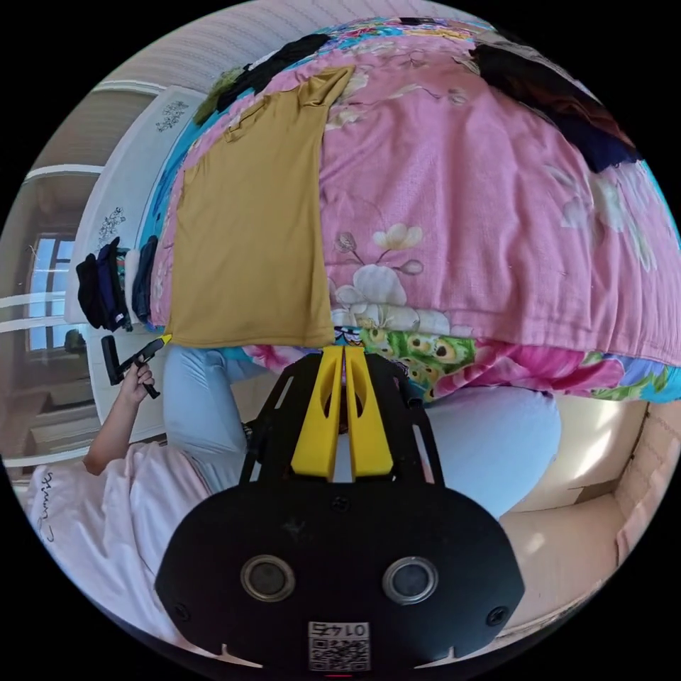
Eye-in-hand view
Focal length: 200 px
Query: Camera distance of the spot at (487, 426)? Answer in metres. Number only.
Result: 0.151
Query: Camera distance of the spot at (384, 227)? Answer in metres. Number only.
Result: 0.151
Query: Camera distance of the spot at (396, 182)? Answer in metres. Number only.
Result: 0.137
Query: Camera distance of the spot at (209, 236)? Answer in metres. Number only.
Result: 0.282
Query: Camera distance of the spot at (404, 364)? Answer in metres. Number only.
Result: 0.220
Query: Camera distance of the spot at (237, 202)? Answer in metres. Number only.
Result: 0.244
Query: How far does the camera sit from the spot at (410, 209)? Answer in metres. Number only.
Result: 0.139
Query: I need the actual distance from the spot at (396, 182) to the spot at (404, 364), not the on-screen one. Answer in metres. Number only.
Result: 0.186
